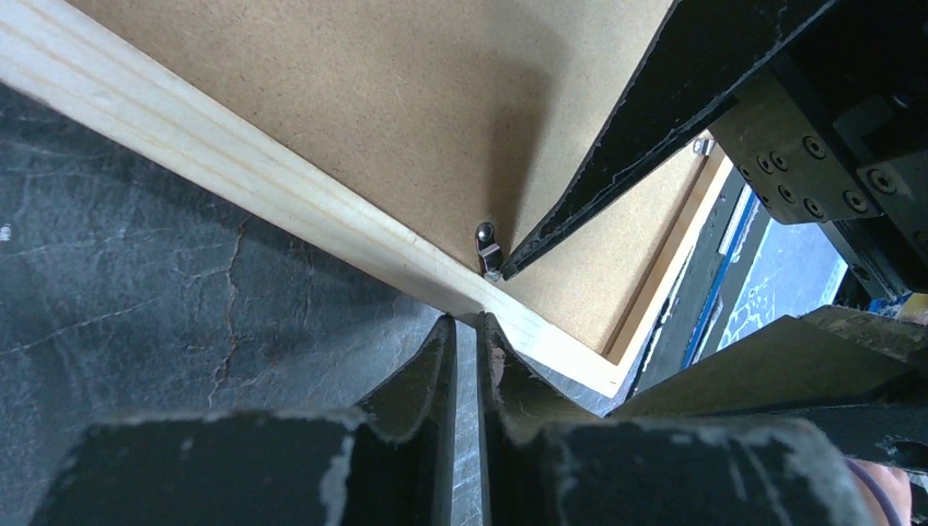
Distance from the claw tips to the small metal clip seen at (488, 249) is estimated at 25 mm.
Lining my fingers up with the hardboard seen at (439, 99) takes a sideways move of 6 mm to the left.
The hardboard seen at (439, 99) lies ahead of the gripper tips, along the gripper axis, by 33 mm.
